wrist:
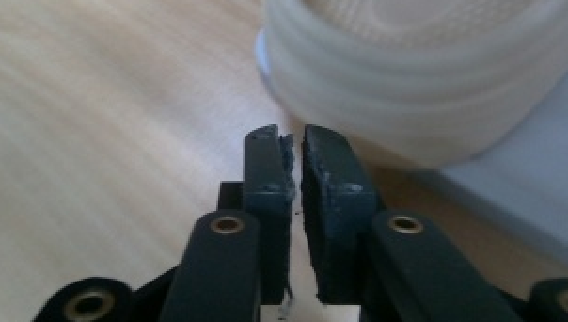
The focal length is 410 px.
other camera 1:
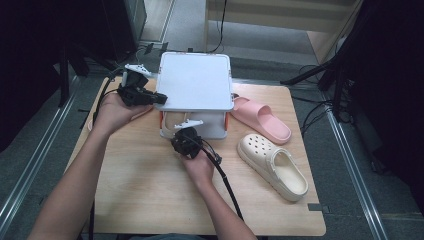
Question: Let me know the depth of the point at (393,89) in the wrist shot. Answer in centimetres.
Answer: 9.3

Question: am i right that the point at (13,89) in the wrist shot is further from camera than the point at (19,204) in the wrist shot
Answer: Yes

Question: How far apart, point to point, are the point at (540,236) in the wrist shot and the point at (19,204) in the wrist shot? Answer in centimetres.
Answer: 17.9

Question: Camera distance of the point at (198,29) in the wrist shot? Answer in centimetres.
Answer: 18.1

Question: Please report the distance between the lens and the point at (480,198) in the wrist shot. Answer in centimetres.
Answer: 12.7

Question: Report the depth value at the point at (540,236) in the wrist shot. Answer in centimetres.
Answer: 12.2

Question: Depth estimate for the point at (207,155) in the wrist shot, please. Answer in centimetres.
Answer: 15.3

